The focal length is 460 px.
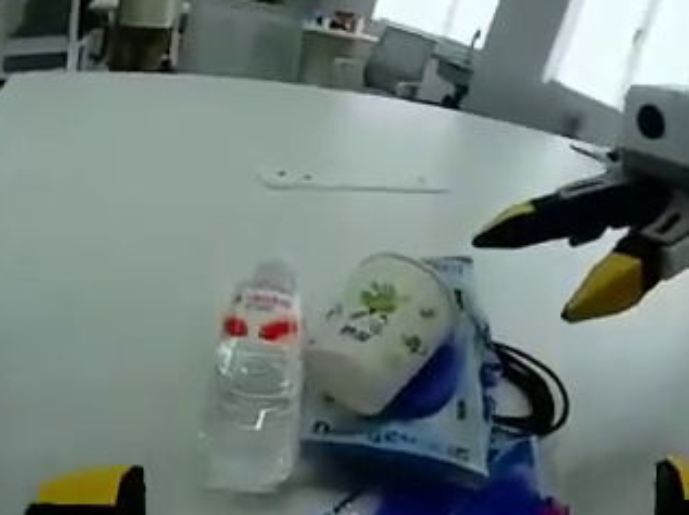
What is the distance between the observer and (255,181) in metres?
0.55

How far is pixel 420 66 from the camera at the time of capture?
3049 mm

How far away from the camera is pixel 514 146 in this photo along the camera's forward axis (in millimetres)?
1153

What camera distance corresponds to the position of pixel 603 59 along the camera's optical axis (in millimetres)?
2333

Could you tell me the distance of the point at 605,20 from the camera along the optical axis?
2268mm

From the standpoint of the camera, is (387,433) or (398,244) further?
(398,244)

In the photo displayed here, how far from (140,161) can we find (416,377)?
0.44 m

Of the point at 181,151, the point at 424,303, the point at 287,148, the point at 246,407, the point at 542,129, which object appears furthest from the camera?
the point at 542,129

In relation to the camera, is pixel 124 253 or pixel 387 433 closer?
pixel 387 433

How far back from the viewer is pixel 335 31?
130.81 inches

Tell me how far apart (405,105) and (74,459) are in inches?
46.64

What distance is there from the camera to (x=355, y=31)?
3.58 meters

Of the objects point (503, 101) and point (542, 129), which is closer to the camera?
point (542, 129)

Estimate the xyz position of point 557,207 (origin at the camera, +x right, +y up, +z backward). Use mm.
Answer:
(146, 36, -291)

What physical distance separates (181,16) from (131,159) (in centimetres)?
247.8

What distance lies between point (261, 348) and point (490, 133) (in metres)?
1.14

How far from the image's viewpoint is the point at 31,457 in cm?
19.3

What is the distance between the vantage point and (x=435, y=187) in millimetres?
688

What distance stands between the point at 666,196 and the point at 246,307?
27.6 centimetres

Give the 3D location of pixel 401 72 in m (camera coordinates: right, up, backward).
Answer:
(0.379, 1.326, -3.081)

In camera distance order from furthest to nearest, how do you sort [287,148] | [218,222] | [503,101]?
[503,101] > [287,148] > [218,222]

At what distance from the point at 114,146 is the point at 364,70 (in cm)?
298.1

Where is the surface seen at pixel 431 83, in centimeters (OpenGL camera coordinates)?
(62.8, 131.4, -323.2)
